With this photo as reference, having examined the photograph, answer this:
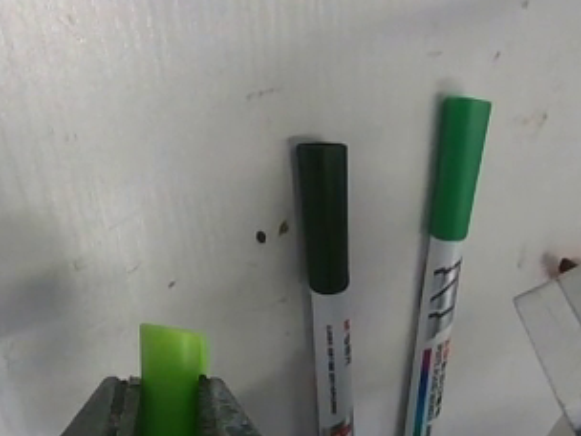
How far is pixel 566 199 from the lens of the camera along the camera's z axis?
28.3cm

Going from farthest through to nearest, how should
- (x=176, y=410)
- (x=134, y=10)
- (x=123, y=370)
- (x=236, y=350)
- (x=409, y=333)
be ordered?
1. (x=409, y=333)
2. (x=236, y=350)
3. (x=123, y=370)
4. (x=134, y=10)
5. (x=176, y=410)

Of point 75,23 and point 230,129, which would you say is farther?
point 230,129

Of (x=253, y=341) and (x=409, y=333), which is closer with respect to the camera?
(x=253, y=341)

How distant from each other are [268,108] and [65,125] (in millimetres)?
53

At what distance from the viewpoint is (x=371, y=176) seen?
0.708 feet

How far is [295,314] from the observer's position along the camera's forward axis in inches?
8.32

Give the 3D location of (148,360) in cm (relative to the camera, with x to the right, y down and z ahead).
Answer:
(-2.6, 2.6, 13.5)

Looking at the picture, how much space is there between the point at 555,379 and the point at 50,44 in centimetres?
11.3

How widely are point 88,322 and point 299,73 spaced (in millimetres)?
79

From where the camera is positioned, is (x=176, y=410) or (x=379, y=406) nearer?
(x=176, y=410)

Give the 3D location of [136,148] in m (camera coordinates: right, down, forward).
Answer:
(-0.034, -0.015, 0.165)

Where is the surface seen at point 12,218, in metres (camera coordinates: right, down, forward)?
(-0.058, 0.000, 0.150)

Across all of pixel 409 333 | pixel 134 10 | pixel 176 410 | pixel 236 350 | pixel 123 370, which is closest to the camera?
pixel 176 410

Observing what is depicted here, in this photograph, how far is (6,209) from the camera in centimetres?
14.9

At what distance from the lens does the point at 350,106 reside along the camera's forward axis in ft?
0.669

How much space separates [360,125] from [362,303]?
5.4cm

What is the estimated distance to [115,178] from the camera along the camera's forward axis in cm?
16.4

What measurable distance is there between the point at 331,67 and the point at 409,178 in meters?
0.047

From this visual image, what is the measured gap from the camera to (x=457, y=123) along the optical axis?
22.2 centimetres

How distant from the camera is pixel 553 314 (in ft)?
0.485

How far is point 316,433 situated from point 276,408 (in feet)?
0.074

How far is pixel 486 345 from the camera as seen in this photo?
27.8cm
